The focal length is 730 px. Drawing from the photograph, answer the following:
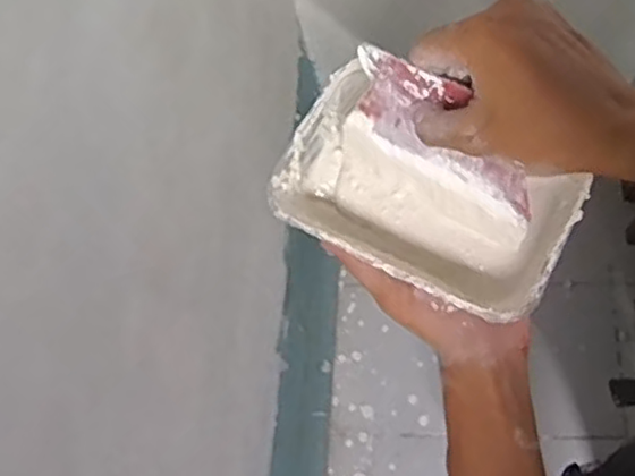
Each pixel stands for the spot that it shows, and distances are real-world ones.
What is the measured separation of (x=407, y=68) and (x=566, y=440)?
3.703 feet

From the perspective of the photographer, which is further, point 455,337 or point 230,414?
point 230,414

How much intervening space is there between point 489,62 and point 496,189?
0.100 meters

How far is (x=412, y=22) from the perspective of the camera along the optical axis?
107.9 cm

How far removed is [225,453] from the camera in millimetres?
800

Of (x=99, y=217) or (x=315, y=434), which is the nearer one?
(x=99, y=217)

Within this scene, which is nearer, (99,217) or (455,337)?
(455,337)

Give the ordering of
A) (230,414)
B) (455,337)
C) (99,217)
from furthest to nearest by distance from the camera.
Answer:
(230,414)
(99,217)
(455,337)

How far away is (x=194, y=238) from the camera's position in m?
0.712

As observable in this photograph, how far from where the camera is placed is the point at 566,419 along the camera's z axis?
1337 mm

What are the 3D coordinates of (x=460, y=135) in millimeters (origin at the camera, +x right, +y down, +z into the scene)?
(70, -50, 345)

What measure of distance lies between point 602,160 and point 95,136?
0.339 meters

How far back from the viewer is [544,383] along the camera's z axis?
1.354 meters

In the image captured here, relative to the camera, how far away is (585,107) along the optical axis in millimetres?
313

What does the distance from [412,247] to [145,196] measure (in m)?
0.244

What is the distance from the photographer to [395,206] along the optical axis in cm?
46.2

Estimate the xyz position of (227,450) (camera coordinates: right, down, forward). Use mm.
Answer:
(-90, 220, 808)

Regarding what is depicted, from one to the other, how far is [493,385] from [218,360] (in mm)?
419

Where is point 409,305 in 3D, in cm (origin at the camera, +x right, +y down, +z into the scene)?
(5.6, 3.9, 43.5)

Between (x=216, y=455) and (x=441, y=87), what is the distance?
526 mm

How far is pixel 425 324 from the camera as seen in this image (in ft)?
1.427

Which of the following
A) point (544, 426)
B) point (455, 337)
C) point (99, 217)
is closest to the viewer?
point (455, 337)

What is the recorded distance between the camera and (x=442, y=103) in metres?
0.375
